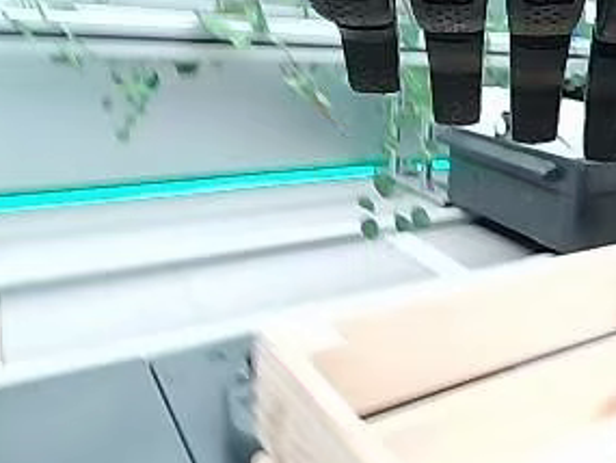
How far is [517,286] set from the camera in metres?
0.374

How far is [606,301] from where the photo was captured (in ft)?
1.323

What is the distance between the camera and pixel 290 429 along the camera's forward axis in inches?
10.51

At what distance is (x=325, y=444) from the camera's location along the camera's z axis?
236mm

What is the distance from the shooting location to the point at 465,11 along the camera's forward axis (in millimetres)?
136

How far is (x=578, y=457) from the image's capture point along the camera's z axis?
39.4 cm

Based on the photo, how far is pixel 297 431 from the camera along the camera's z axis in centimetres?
25.9

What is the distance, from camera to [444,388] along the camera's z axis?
37.0 centimetres
